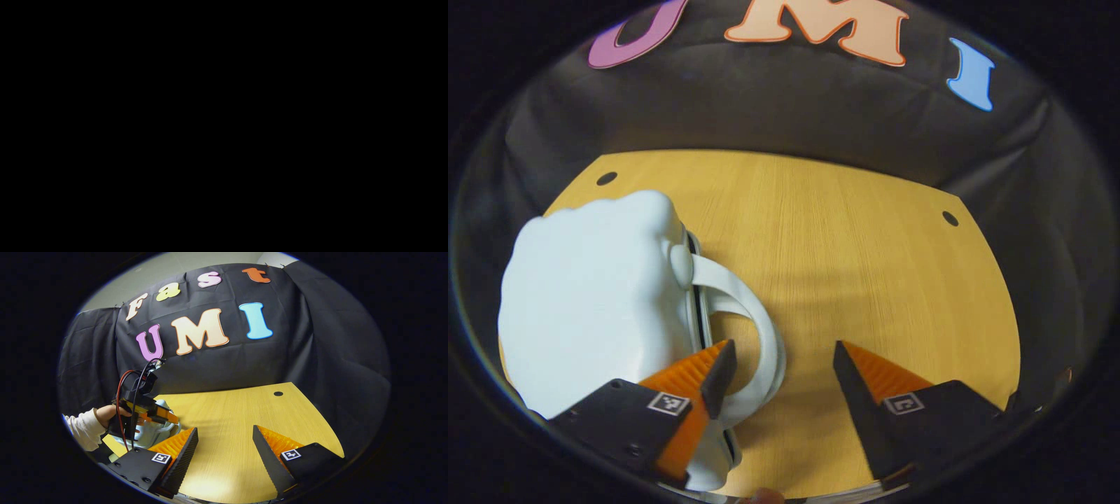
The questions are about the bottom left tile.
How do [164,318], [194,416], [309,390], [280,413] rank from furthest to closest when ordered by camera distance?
[309,390] → [164,318] → [194,416] → [280,413]

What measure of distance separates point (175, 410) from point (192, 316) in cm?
74.6

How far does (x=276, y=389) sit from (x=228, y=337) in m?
0.505

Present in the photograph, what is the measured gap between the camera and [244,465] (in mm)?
253

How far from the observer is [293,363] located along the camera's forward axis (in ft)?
2.349

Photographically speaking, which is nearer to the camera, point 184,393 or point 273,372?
point 273,372

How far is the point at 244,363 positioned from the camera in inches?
29.05

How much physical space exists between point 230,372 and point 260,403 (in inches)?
12.66

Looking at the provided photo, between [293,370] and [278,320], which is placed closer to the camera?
[278,320]

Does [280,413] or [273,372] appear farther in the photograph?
[273,372]

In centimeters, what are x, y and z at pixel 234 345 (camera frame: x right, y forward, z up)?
(6.8, 69.7, 27.0)

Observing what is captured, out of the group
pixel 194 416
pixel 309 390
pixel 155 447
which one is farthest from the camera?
pixel 309 390

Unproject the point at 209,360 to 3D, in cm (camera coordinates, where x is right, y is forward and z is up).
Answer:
(-10.3, 74.8, 16.3)

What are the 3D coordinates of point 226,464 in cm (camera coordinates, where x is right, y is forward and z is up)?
(0.8, 26.4, -30.1)

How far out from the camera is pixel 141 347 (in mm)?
727

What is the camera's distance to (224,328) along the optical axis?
0.667m

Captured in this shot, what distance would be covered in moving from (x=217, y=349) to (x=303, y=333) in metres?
0.659

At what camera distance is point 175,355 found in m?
0.747

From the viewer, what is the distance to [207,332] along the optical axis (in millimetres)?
682

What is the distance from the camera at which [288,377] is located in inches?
29.97

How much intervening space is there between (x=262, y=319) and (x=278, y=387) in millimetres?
540

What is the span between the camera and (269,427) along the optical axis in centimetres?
39.5

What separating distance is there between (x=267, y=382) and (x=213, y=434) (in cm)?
56.3
